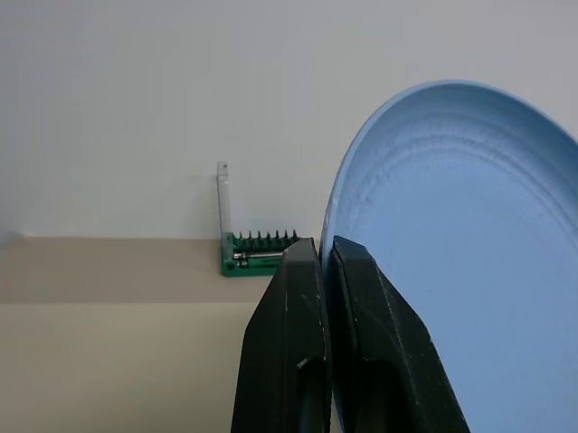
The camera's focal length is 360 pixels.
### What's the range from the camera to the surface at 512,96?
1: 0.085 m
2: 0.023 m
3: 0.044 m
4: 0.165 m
4

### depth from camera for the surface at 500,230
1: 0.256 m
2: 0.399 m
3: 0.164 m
3

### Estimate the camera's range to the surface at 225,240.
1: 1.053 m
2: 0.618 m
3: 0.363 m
2

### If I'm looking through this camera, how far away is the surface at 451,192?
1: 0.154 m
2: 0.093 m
1

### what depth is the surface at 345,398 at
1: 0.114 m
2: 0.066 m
2

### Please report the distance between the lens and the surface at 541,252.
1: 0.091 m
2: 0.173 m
2

